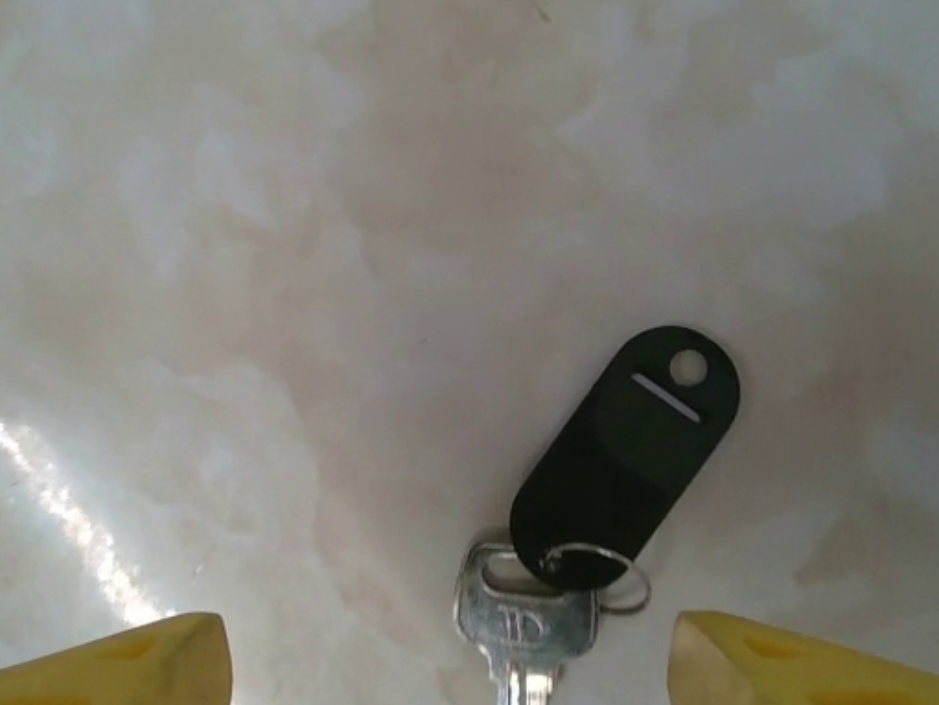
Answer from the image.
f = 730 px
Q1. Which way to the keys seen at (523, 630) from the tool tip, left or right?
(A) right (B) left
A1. (A)

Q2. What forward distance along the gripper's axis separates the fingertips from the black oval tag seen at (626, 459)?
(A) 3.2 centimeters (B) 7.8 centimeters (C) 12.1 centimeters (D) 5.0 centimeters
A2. (A)

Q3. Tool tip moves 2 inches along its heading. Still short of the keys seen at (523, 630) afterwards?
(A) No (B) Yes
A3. (A)

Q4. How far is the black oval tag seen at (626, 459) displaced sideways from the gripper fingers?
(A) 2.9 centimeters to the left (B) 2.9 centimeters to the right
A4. (B)

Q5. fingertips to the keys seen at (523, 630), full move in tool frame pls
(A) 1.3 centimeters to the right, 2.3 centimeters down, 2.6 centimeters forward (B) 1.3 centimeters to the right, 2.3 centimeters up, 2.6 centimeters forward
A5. (A)

